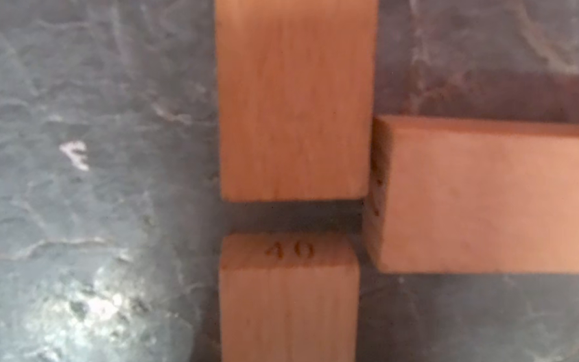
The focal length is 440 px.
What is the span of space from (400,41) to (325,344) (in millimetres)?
55

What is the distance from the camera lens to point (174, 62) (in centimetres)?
8.0

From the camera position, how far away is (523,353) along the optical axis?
0.340ft

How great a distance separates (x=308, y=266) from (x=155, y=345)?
42 mm

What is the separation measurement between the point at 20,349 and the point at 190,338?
0.035 meters

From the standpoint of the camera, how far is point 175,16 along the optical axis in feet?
0.254

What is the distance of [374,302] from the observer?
97 millimetres

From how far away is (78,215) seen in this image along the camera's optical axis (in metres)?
0.087

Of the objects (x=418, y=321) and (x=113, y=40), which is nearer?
(x=113, y=40)

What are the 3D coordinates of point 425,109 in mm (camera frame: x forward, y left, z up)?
(85, -27, 13)

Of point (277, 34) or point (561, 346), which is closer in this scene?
point (277, 34)

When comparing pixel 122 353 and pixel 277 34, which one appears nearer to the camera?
pixel 277 34

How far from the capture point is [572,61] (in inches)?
3.30

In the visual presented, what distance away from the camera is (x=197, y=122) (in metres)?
0.083

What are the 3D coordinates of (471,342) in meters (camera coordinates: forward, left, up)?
(0.102, -0.043, -0.035)

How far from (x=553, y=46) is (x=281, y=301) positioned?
0.228ft

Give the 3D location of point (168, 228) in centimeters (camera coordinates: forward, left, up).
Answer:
(8.9, 2.4, -0.9)

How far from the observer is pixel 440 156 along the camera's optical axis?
2.86 inches

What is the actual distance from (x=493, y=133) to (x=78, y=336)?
0.295ft

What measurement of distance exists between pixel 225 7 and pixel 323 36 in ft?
0.050

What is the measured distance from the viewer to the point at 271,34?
0.066 metres
